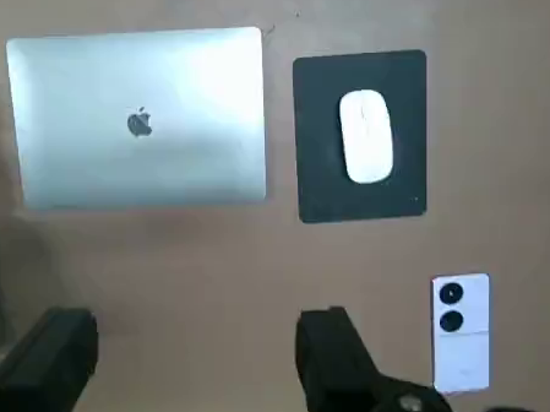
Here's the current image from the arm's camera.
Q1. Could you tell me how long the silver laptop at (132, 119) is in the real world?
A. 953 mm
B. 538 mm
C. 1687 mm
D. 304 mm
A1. D. 304 mm

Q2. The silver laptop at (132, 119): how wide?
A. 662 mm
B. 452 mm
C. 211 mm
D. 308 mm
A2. C. 211 mm

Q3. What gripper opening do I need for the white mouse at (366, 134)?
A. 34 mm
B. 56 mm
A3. B. 56 mm

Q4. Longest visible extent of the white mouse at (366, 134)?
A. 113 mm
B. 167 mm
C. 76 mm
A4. A. 113 mm

